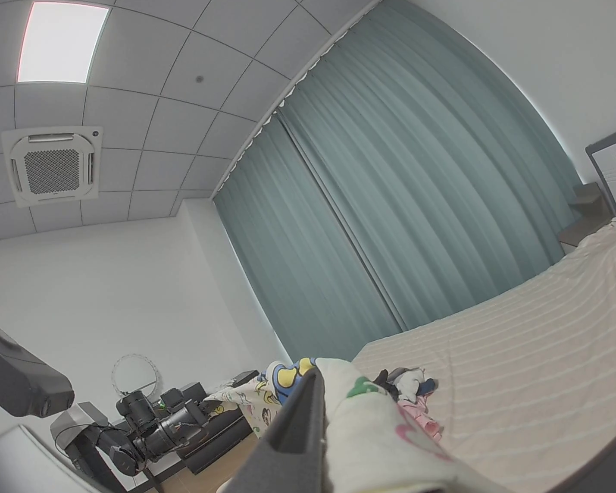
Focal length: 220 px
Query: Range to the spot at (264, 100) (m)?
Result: 2.08 m
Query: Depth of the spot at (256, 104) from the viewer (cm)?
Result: 208 cm
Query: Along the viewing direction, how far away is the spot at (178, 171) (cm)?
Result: 235 cm
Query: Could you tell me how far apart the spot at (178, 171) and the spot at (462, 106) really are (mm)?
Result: 2836 mm
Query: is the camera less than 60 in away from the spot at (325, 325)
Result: Nope
